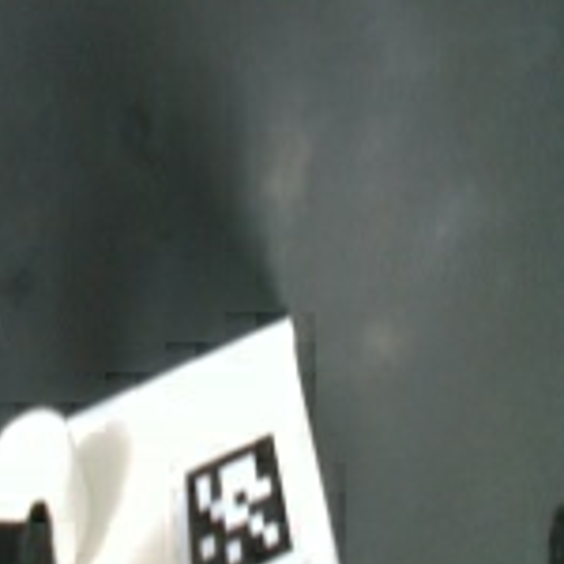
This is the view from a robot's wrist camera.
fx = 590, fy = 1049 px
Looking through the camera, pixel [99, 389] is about 143mm away.
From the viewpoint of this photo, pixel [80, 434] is 140mm away.
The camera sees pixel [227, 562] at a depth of 113mm.
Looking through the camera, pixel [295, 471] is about 122mm away.
